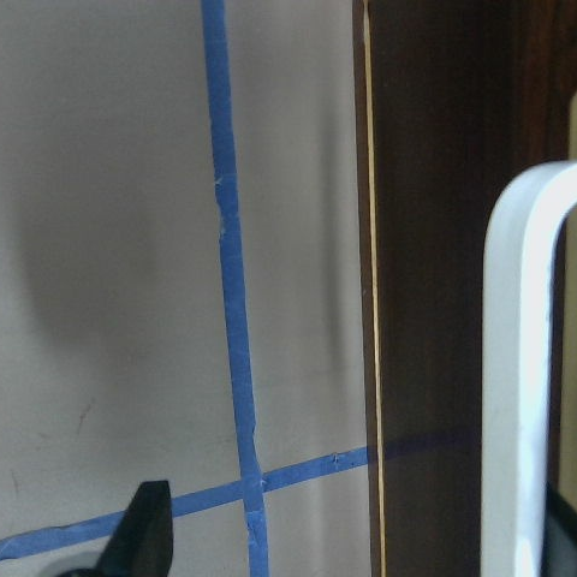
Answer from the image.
<question>From fingertips to the shut drawer at 435,241, what's the distance? Measure in millimetres.</question>
<answer>101 millimeters</answer>
